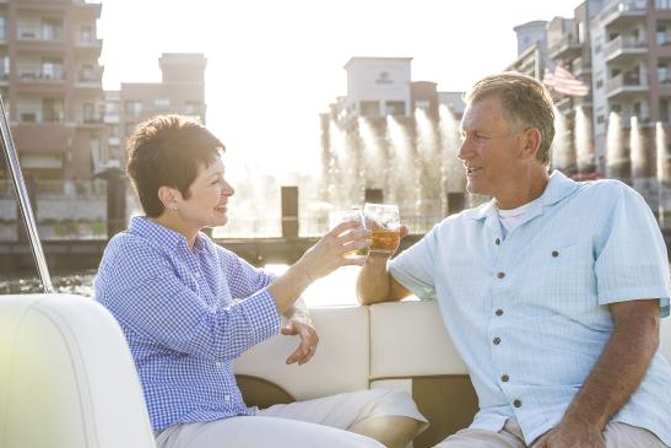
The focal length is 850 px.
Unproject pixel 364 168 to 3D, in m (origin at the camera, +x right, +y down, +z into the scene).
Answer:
(1.60, -3.01, 46.21)

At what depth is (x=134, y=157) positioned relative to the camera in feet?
6.55

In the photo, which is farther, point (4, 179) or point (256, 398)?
point (4, 179)

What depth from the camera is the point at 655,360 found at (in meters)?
1.91

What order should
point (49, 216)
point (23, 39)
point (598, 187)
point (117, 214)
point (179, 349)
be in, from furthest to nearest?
point (23, 39), point (49, 216), point (117, 214), point (598, 187), point (179, 349)

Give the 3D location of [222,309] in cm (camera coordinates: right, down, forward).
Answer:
(-23, 18, 176)

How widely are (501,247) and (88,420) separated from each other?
1.24m

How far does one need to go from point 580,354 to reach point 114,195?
23672 mm

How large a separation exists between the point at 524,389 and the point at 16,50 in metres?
39.1

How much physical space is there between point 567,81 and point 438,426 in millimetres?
25412

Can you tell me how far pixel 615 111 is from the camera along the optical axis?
42.3 metres

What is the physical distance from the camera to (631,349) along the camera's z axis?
182cm

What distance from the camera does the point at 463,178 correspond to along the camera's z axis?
3908 cm

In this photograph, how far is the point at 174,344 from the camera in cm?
174

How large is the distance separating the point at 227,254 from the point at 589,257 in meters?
0.95

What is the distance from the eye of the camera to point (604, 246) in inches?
77.0

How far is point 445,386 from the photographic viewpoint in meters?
2.27

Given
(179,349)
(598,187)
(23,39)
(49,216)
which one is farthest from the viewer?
(23,39)

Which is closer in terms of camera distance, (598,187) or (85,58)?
(598,187)

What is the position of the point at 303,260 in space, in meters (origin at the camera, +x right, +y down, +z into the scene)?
(-0.07, 0.08, 1.86)

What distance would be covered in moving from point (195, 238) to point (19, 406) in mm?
1008

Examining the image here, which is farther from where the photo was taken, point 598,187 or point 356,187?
point 356,187

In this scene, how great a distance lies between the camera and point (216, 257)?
83.8 inches
